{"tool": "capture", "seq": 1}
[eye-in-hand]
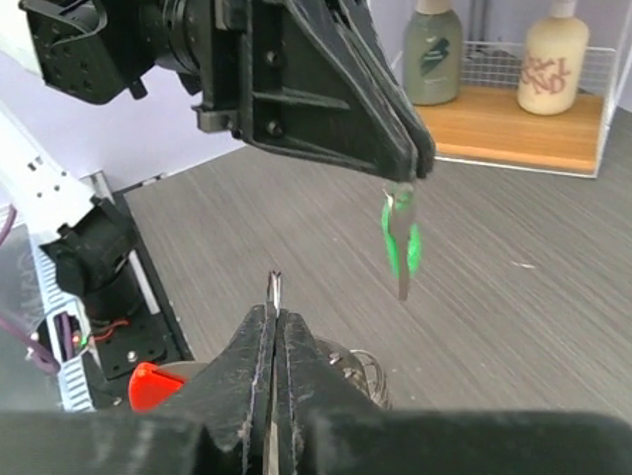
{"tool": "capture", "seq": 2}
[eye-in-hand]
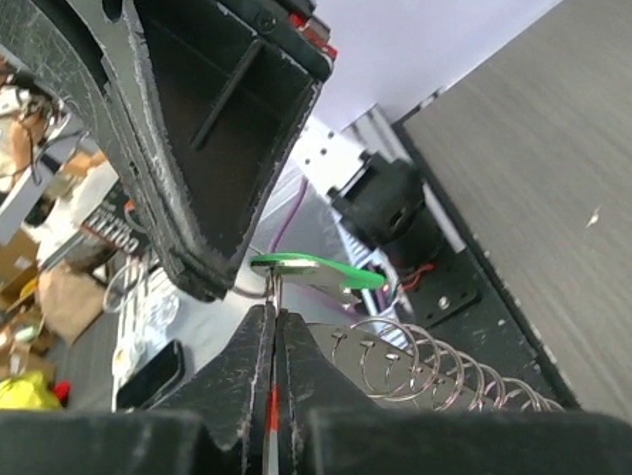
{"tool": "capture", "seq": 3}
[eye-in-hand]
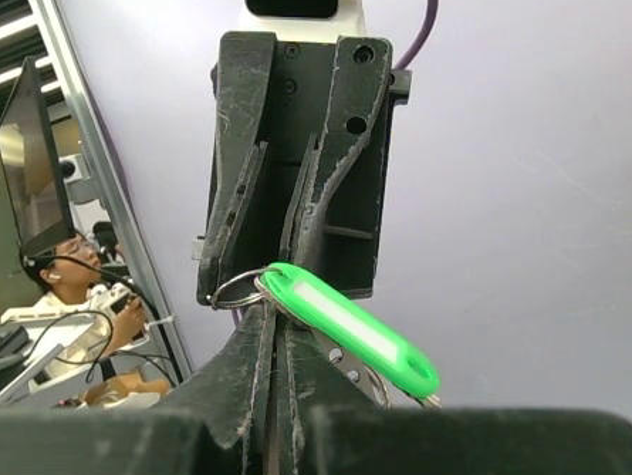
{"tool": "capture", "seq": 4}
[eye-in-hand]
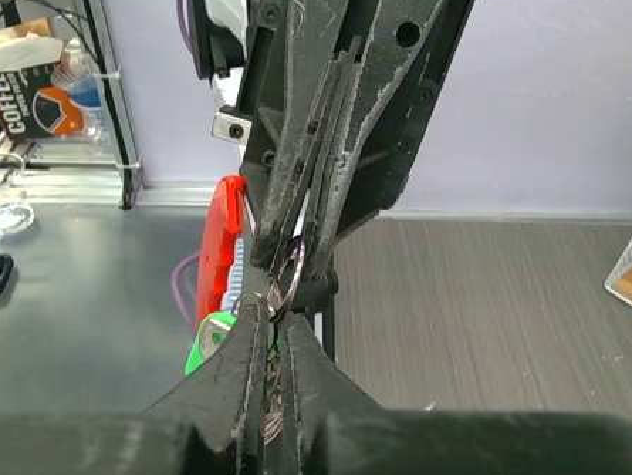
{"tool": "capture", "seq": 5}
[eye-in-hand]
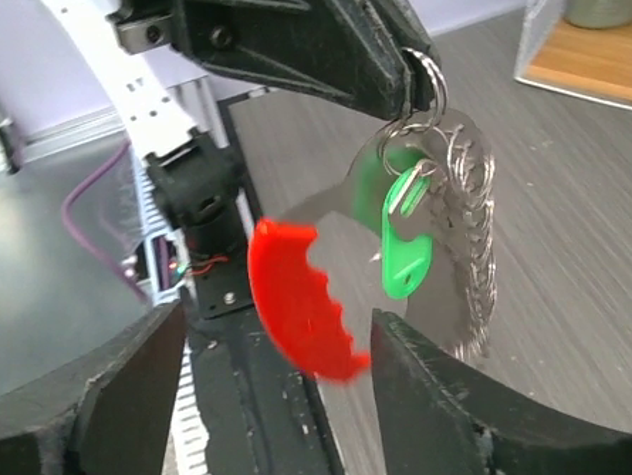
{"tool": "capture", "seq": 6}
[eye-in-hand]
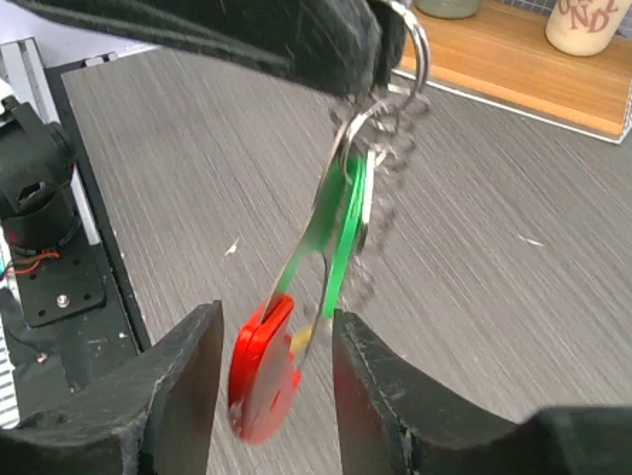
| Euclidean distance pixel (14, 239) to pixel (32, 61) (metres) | 0.290 |
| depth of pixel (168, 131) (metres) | 0.610 |
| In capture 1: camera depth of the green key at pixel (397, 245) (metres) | 0.245 |
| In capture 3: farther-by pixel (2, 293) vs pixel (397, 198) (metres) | 3.882 |
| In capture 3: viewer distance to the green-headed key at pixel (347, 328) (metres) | 0.127 |
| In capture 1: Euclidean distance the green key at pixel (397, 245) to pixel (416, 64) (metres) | 0.646 |
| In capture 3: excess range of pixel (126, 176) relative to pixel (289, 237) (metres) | 0.591 |
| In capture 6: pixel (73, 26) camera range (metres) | 0.120 |
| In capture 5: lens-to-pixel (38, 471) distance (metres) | 0.062 |
